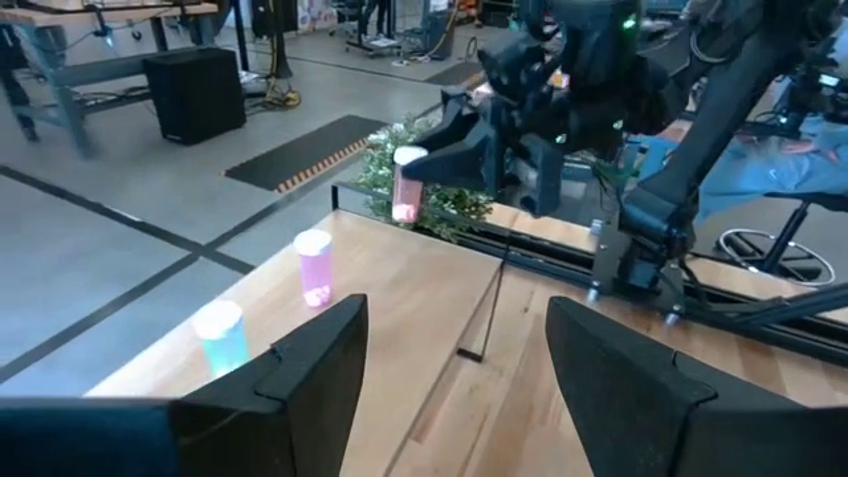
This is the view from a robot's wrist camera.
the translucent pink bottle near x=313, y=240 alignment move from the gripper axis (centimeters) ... 9.9 to the left, 5.7 down
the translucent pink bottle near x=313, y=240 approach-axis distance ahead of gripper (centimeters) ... 21.5
